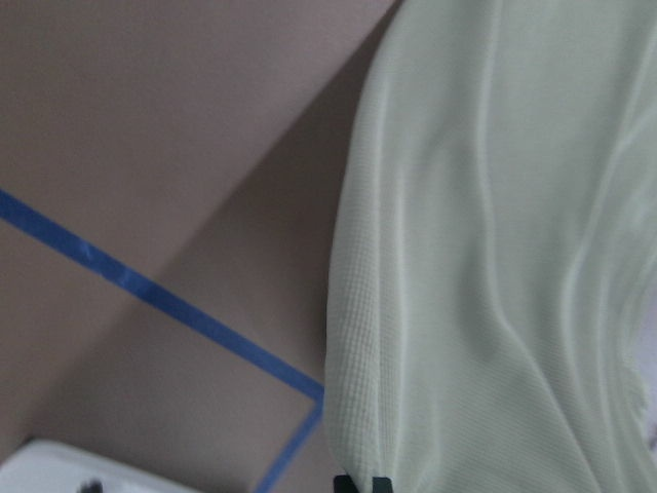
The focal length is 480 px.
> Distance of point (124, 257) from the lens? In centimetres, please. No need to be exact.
20
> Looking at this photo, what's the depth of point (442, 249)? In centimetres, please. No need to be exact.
27
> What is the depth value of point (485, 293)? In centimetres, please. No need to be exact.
29
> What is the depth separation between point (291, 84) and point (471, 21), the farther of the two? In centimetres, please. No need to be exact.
4
